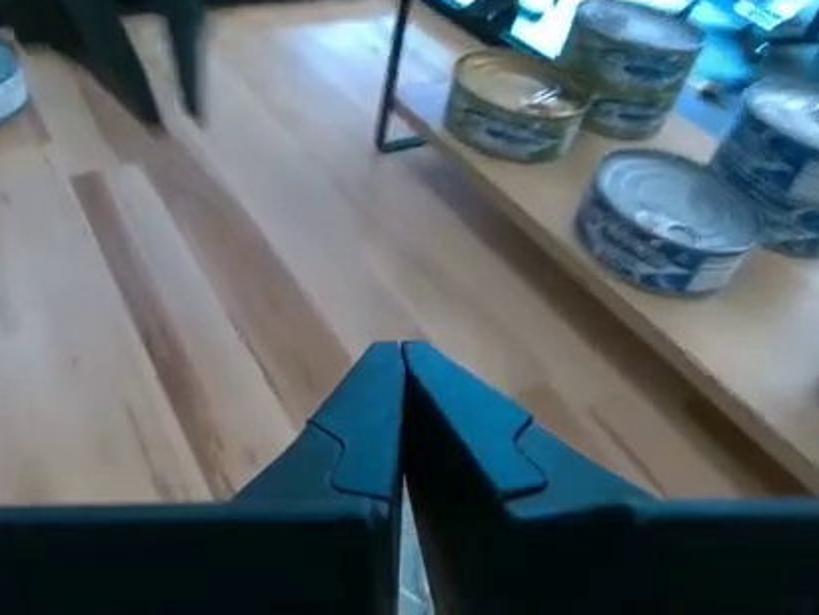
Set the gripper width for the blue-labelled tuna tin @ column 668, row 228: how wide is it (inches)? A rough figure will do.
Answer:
I'd say 3 in.
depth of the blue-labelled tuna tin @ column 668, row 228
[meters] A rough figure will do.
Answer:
Looks like 0.31 m.
